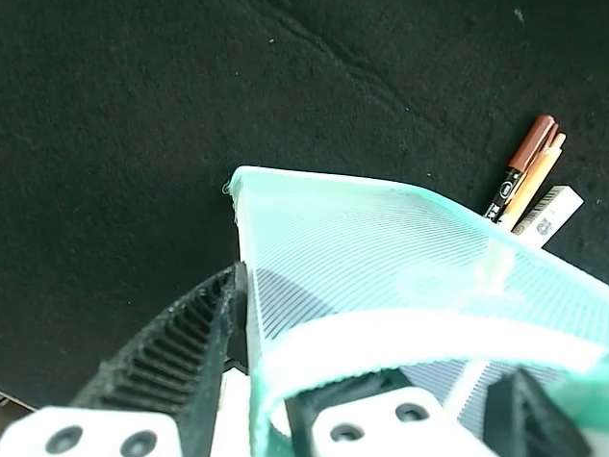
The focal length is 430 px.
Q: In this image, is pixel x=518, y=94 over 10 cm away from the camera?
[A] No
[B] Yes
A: [B]
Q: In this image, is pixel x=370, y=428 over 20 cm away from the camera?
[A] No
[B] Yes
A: [A]
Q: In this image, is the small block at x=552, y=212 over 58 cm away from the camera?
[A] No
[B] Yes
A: [A]
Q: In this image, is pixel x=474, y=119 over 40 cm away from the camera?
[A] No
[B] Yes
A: [A]
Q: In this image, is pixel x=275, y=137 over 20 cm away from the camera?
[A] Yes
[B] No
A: [A]
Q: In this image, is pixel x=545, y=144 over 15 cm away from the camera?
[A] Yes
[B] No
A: [A]
